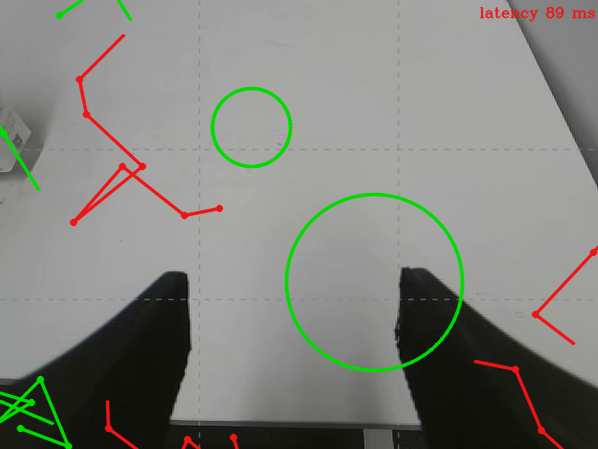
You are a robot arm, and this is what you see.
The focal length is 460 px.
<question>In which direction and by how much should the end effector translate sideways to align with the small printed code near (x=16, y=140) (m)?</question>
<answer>0.251m to the left.</answer>
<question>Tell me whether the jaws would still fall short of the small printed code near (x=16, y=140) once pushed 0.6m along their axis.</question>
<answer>No.</answer>
